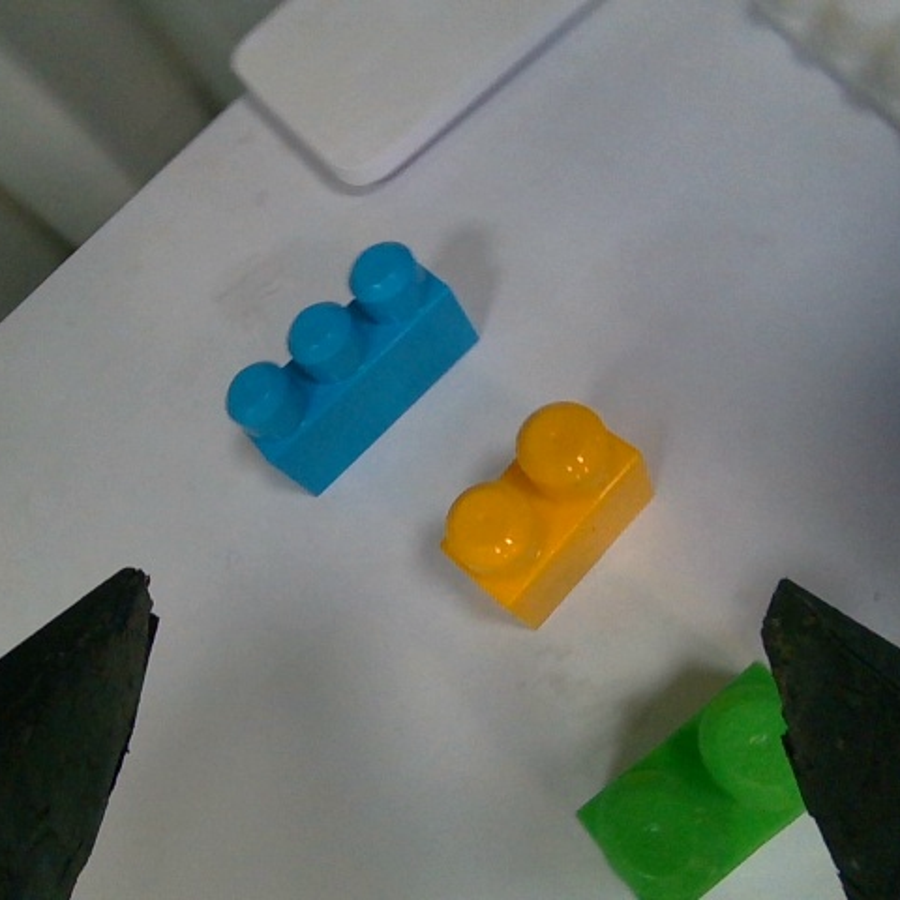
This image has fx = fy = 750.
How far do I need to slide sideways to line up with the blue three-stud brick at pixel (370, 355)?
14 millimetres left

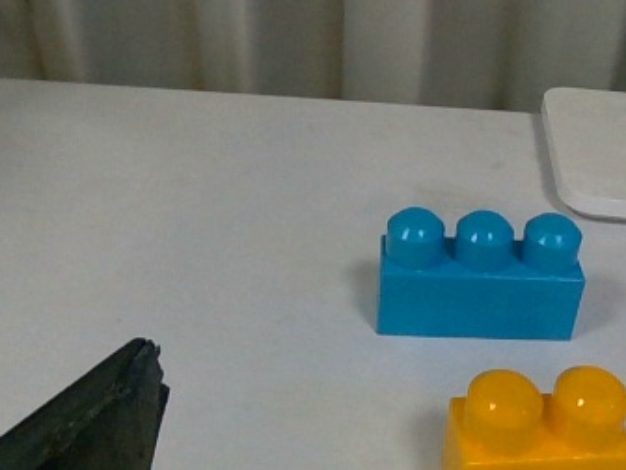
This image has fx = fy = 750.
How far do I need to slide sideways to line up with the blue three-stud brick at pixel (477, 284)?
31 millimetres right

